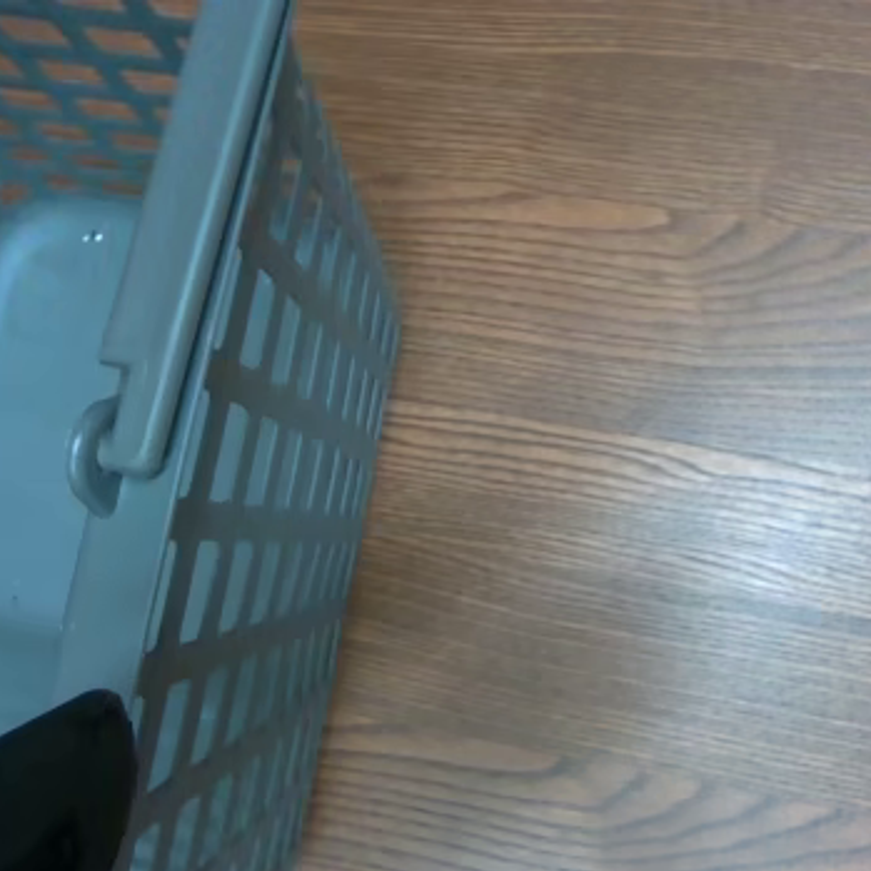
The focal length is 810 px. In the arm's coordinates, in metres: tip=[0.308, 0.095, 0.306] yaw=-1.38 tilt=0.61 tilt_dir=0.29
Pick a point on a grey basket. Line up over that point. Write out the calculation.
Grey basket: pixel (68, 365)
Going straight down, the gripper lands at: (589, 614)
Gap right in the picture ≈ -0.282 m
Gap up in the picture ≈ 0.130 m
Picture right, in the arm's axes = (cos(yaw), sin(yaw)) = (cos(-1.38), sin(-1.38)) = (0.190, -0.982)
Picture up, in the arm's axes = (-sin(yaw), cos(yaw)) = (0.982, 0.190)
Move = gap right * picture right + gap up * picture up = -0.282 * (0.190, -0.982) + 0.130 * (0.982, 0.190) = (0.074, 0.302) m
Target = tip + move = (0.308, 0.095) + (0.074, 0.302) = (0.382, 0.397) m
Distance to move = sqrt(0.074^2 + 0.302^2) = 0.311 m
Lined up before moving (within 0.02 m)? 0.311 >= 0.02, so no
